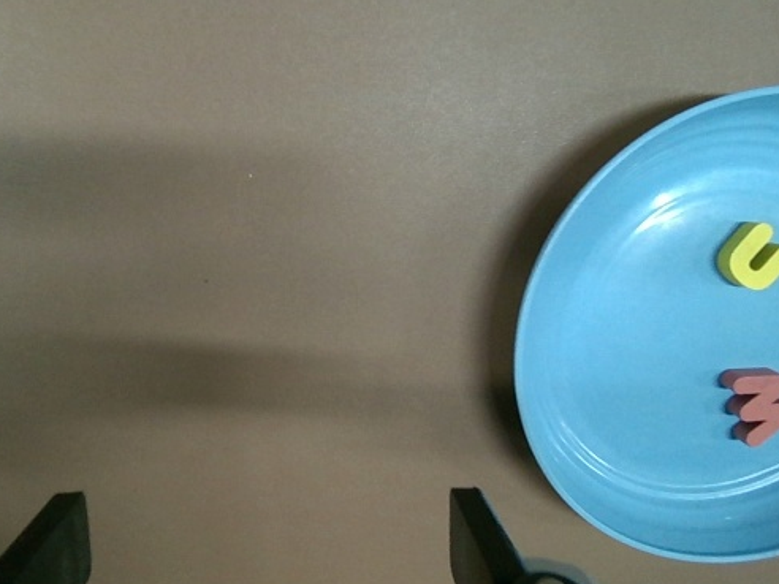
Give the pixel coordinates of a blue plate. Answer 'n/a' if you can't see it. column 591, row 367
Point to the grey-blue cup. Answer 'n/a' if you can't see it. n/a
